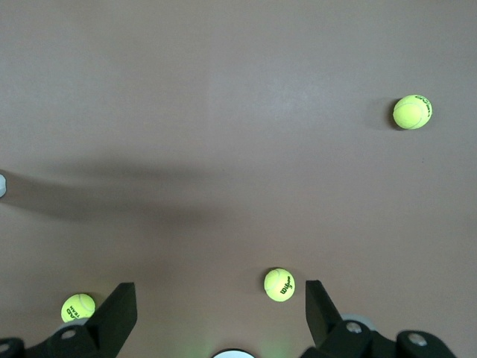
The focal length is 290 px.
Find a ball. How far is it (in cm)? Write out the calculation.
Location: (413, 110)
Edge pixels: (412, 95), (412, 129)
Span in the image = 129 - 95 = 34 px
True span ≈ 6.6 cm
Depth = focal length · true span / span in the image = 290 · 6.6 / 34 = 56.3 cm
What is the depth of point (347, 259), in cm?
66.3
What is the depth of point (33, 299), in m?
0.69
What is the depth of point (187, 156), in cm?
62.3
